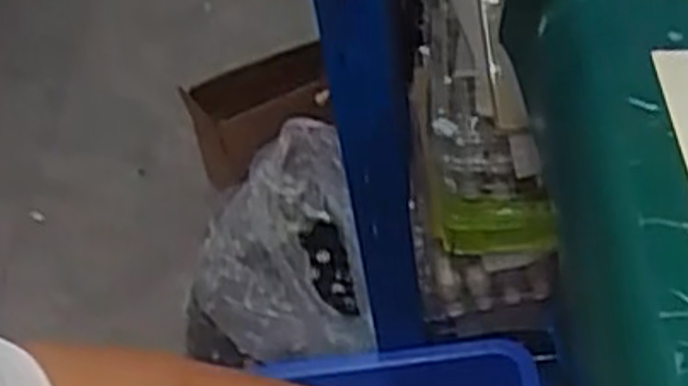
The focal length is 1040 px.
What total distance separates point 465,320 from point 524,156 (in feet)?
0.762

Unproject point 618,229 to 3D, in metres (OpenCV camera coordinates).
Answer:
(0.241, 0.031, 0.894)

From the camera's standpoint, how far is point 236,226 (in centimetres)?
130.6

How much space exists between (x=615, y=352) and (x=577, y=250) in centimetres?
13.8

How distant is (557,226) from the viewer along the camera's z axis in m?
0.962

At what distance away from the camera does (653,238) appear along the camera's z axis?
0.475 m

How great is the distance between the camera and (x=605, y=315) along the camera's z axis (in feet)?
3.239

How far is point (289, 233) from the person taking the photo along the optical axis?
1.320 metres

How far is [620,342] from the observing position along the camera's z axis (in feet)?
3.312

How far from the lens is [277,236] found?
4.242ft

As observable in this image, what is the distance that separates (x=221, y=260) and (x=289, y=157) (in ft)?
0.547

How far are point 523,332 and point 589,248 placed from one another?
151 mm

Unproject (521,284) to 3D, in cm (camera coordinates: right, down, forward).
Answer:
(17.1, 8.8, 99.1)

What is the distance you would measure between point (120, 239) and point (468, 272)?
96.9 centimetres

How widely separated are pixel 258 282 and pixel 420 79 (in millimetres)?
304

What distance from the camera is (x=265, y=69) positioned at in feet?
5.010

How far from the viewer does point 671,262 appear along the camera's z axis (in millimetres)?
469

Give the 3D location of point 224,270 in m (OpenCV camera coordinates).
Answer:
(-0.137, 0.092, 1.248)
